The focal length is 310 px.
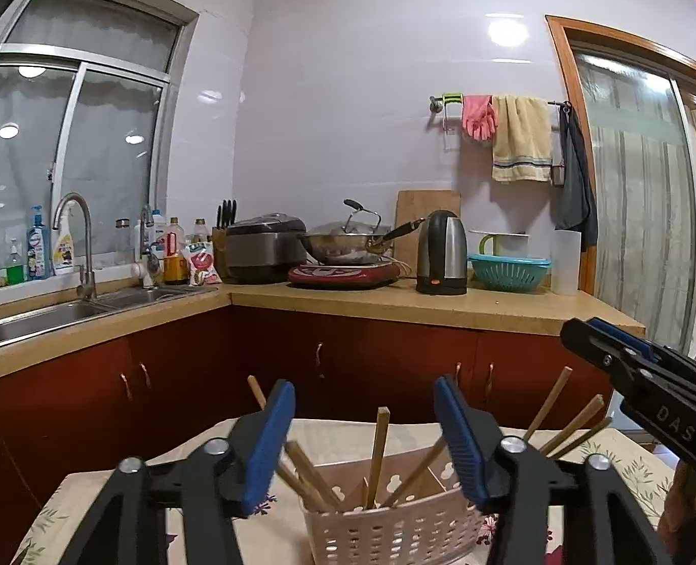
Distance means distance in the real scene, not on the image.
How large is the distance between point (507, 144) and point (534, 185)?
19.5cm

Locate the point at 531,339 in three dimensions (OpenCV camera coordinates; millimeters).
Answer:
(397, 118, 583)

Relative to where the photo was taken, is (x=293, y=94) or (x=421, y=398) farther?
(x=293, y=94)

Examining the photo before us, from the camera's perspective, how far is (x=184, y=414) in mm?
727

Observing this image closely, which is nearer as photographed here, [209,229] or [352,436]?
[352,436]

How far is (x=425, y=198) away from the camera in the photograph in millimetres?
1174

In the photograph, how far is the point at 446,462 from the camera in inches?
10.41

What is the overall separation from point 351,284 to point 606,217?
4.137 feet

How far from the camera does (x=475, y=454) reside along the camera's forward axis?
75 millimetres

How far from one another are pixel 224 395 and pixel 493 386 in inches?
31.20

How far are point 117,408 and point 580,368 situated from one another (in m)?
1.08

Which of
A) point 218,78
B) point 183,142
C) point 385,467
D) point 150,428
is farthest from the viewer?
point 218,78

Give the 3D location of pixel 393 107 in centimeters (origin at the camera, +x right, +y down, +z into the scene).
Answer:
(18.9, -77.3, 119.6)

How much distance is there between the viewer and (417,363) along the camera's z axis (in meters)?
0.69

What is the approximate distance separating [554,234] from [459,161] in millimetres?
479

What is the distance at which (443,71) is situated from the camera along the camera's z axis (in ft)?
3.53

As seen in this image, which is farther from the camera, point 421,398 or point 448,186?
point 448,186

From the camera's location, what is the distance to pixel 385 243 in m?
0.99

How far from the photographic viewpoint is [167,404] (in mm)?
679

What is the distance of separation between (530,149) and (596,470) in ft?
3.81

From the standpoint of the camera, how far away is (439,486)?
0.792 feet

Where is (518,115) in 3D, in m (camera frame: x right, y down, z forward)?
(0.615, -0.633, 0.899)

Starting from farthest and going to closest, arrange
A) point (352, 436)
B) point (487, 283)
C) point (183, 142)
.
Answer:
point (183, 142)
point (487, 283)
point (352, 436)
